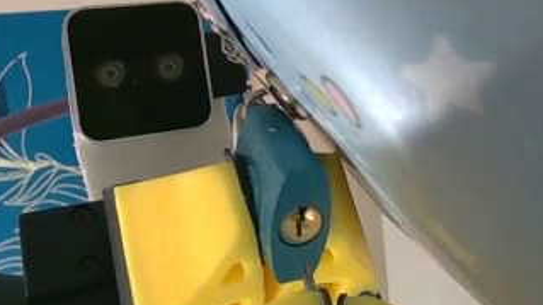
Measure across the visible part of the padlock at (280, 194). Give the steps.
True size ≈ 1.5 cm
Endpoints: (252, 202), (330, 181)
Size in pixels = √((330 - 252)² + (202 - 181)²) = 81 px
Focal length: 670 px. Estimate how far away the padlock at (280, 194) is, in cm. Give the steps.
Depth = focal length × true size / size in pixels = 670 × 1.5 / 81 = 12.4 cm
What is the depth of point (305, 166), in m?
0.11
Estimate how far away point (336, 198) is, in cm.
13.1
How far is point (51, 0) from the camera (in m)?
0.78
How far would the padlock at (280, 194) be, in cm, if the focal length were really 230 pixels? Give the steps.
Depth = focal length × true size / size in pixels = 230 × 1.5 / 81 = 4.3 cm
